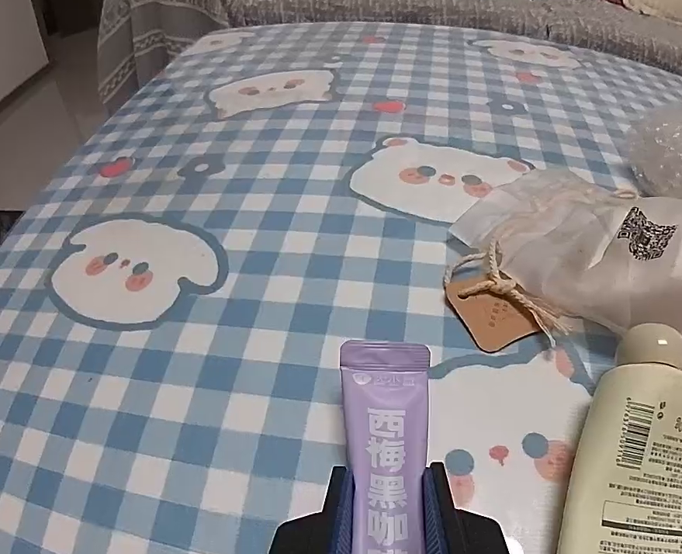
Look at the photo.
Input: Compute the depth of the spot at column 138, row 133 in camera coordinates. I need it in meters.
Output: 0.327 m.
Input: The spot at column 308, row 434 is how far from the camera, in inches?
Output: 6.1 in.
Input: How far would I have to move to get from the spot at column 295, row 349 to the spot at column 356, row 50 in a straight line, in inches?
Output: 13.5 in.
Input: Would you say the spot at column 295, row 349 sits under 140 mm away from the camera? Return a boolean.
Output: False
